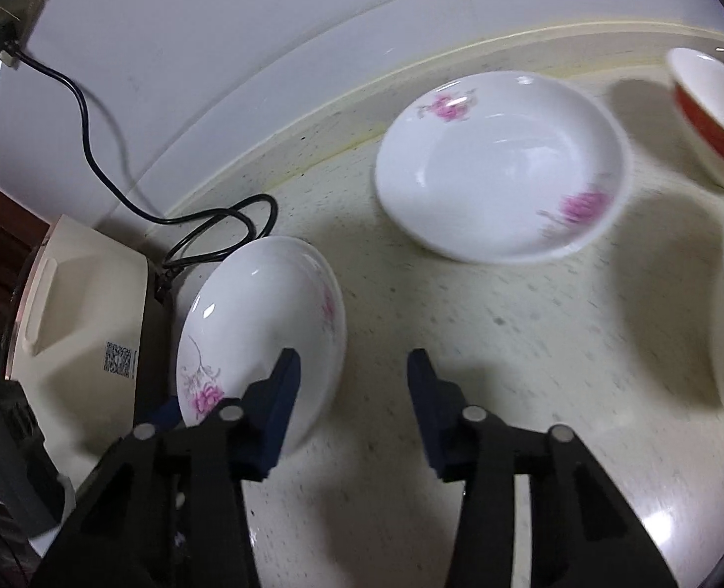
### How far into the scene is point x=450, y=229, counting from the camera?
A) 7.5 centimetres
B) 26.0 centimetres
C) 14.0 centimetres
C)

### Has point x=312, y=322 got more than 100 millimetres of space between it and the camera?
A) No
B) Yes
B)

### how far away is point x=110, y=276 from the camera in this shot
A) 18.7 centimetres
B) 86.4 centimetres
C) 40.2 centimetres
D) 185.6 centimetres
A)

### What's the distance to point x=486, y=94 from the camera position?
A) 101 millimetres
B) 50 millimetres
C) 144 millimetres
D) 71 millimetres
C)

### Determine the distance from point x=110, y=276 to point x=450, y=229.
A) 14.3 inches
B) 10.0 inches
B)

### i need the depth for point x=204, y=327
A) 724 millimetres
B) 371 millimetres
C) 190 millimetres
C)

